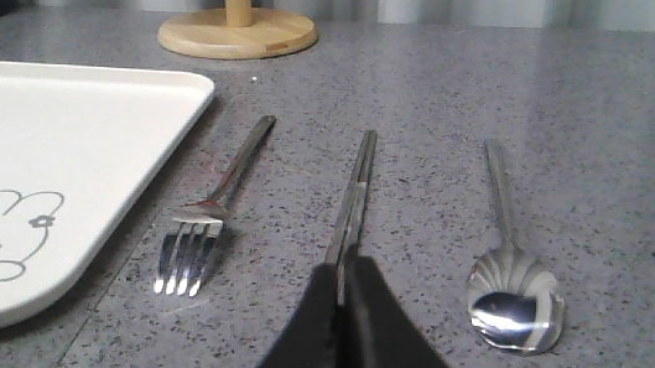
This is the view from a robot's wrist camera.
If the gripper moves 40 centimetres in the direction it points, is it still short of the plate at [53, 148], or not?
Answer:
No
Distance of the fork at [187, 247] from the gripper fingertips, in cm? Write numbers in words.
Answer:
Seventeen centimetres
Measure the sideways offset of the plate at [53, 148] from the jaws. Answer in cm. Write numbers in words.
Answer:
Seventeen centimetres to the left
